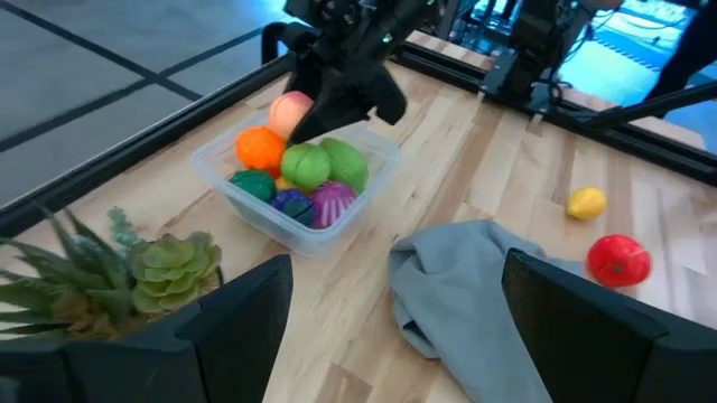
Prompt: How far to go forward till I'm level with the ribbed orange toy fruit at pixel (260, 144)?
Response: About 28.1 centimetres.

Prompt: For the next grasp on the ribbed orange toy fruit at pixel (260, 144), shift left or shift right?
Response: For the ribbed orange toy fruit at pixel (260, 144), it's left.

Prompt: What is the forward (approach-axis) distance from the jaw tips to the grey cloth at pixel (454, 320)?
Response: That'd be 16.4 centimetres.

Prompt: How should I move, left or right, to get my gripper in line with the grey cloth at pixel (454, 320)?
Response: right

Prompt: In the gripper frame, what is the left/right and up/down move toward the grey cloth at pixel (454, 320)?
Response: To line the gripper up with the grey cloth at pixel (454, 320) in its own frame, it should move 6.9 centimetres to the right and 14.6 centimetres down.

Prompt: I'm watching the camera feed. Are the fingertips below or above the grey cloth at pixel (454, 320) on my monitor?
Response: The fingertips appear above the grey cloth at pixel (454, 320) in the photo.

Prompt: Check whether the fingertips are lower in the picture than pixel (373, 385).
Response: No.

